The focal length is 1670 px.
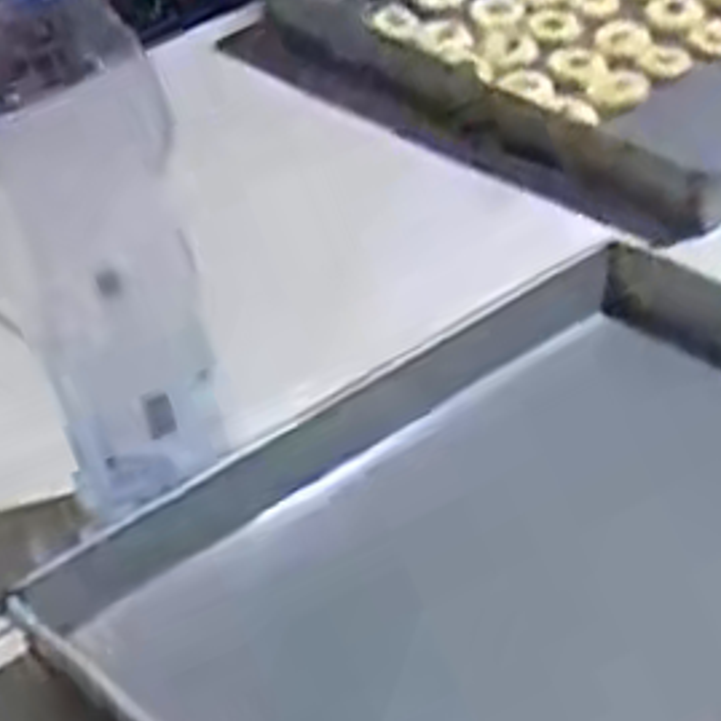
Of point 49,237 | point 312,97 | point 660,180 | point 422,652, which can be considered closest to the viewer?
point 49,237

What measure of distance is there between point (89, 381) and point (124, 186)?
105 mm

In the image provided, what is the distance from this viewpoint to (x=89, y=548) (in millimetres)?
920

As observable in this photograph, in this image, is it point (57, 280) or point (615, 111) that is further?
point (615, 111)

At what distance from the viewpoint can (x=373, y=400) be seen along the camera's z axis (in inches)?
39.07

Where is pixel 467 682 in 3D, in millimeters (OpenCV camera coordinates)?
(65, 198, 1017)

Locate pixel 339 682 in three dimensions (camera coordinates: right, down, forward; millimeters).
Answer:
(-14, 192, 995)

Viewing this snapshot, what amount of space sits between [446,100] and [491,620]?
43.9cm

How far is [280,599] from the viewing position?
98.2 cm

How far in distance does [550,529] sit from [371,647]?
0.434ft

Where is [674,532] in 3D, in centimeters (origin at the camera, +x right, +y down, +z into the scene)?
(19.4, 10.5, 102.2)

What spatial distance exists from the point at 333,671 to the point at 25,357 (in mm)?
260

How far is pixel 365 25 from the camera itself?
4.475ft

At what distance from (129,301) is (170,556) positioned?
14.4 centimetres

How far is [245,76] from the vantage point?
4.524 feet

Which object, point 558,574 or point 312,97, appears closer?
point 558,574

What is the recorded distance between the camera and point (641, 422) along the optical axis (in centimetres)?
101.5

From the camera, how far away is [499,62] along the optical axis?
4.316 ft

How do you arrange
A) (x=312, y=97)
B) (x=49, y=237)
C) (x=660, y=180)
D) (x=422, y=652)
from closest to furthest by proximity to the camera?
(x=49, y=237), (x=422, y=652), (x=660, y=180), (x=312, y=97)

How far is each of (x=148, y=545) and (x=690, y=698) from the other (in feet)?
1.153

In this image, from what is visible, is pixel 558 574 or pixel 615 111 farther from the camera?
pixel 615 111

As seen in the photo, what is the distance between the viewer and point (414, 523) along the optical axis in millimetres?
1006

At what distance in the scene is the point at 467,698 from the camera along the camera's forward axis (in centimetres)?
101.6
